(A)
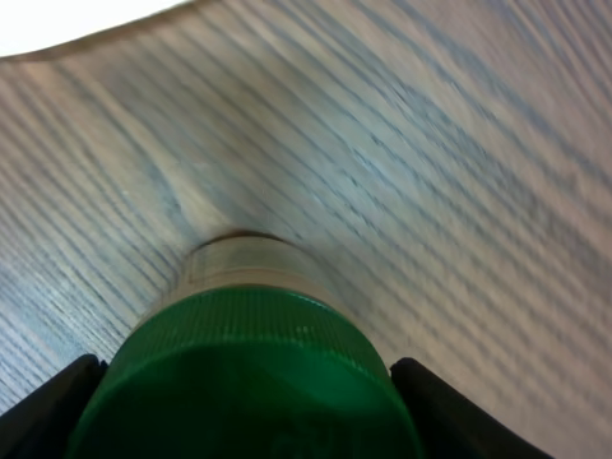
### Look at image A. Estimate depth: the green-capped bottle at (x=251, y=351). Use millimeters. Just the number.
67

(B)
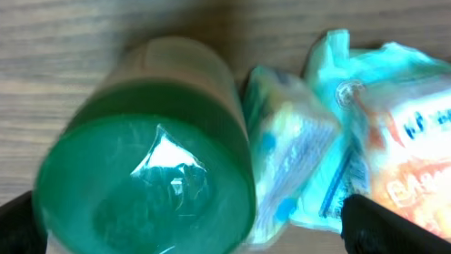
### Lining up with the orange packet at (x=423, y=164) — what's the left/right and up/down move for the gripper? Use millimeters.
right: 85 and up: 2

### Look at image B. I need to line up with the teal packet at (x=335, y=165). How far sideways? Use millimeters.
right: 68

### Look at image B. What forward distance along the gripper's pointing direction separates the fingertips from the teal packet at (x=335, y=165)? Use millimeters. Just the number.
51

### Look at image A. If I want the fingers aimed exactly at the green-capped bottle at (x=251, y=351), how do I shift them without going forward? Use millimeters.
left: 1 and up: 25

